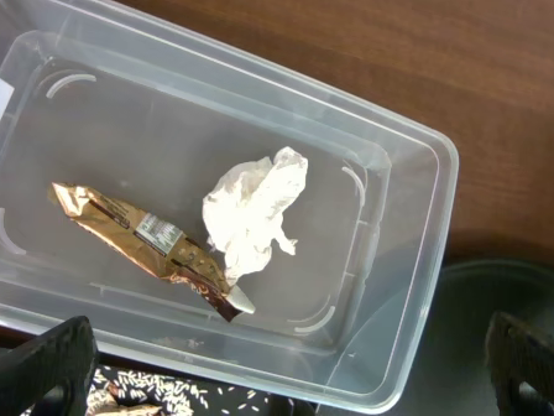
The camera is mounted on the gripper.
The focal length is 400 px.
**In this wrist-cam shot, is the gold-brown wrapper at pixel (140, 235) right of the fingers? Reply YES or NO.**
NO

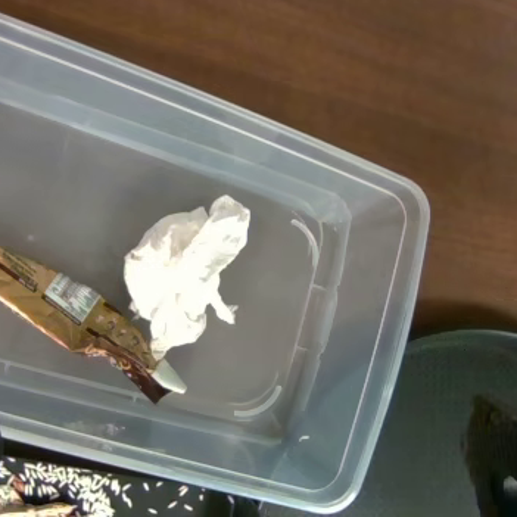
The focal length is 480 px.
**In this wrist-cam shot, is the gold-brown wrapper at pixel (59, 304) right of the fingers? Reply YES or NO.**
NO

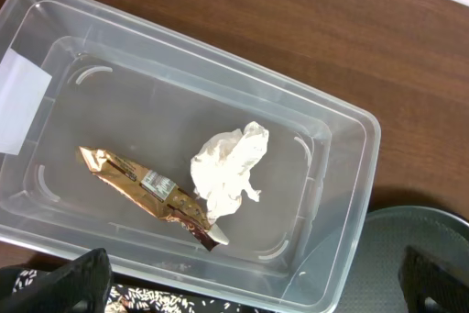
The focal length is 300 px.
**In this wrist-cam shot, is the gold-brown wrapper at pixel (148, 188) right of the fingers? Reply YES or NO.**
NO

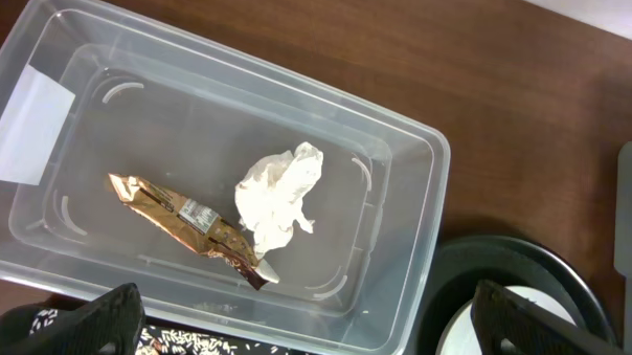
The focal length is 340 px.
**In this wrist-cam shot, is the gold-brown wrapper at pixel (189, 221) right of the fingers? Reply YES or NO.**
NO

